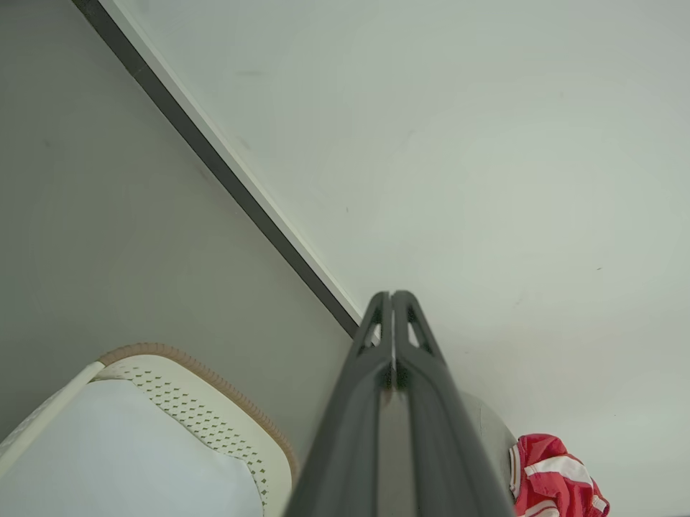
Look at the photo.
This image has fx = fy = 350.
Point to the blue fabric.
not visible
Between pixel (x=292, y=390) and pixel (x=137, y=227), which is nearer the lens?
pixel (x=137, y=227)
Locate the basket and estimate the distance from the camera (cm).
(x=198, y=408), 45 cm
